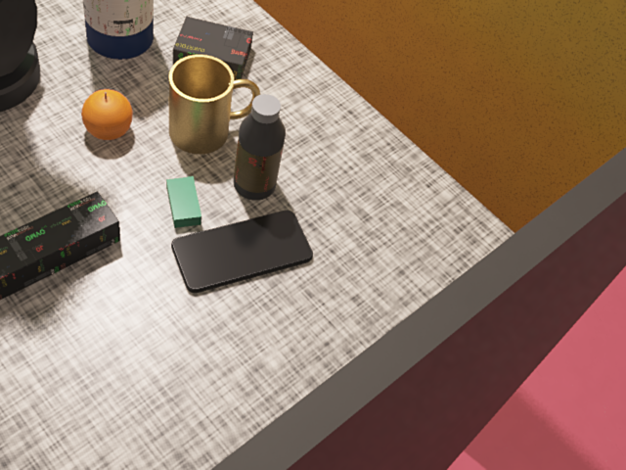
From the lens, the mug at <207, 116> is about 36.7 in away.
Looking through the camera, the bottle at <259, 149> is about 34.8 in away.
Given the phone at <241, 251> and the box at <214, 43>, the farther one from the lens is the box.
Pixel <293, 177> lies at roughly 38.9 in from the camera.
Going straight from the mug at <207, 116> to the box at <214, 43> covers 6.5 in.
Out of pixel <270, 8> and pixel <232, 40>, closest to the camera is pixel <232, 40>.
